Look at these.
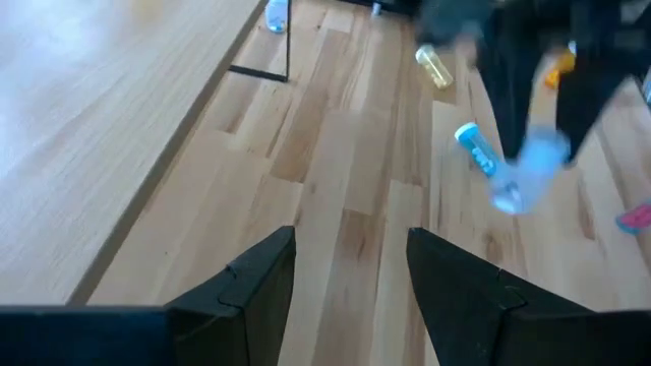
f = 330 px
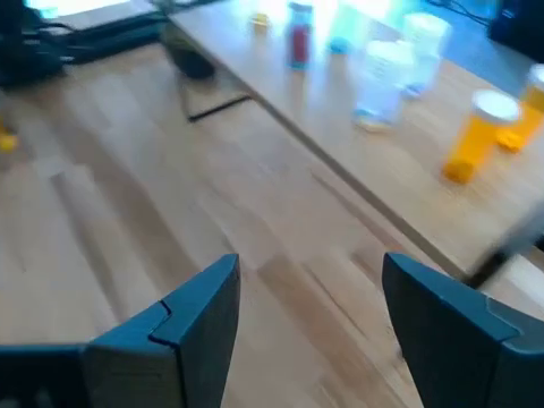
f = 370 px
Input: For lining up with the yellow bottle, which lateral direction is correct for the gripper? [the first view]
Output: right
